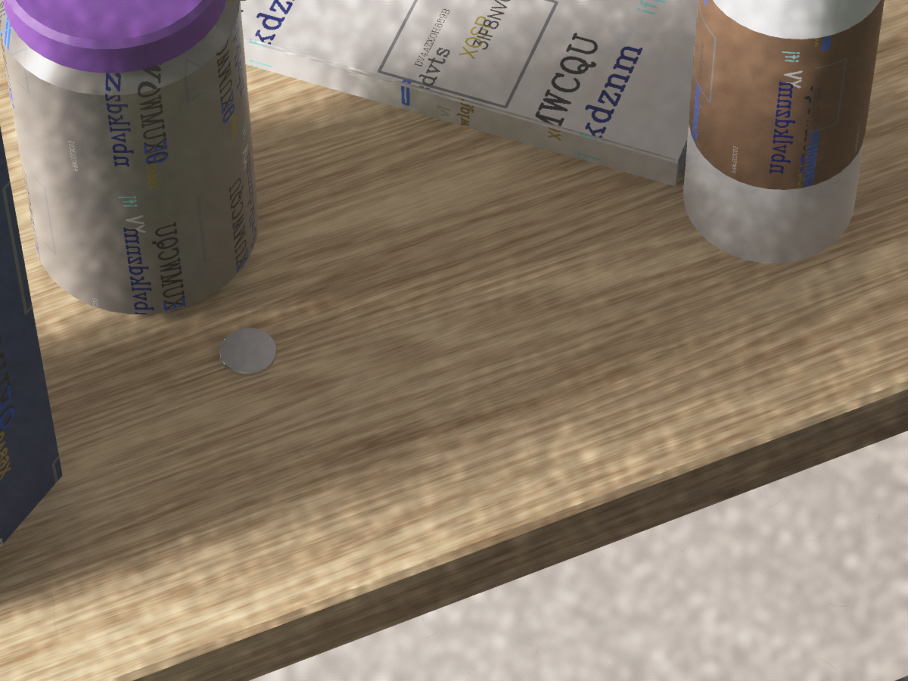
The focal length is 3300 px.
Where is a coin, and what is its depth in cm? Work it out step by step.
Position in the image: (247, 352)
Edge pixels: (219, 351), (275, 351)
Apparent span = 275 - 219 = 56 px
Actual span ≈ 1.9 cm
Depth = focal length * actual span / apparent span = 3300 * 1.9 / 56 = 112.0 cm
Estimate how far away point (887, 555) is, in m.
2.02
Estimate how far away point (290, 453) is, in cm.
109.1
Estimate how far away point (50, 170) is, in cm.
107.1
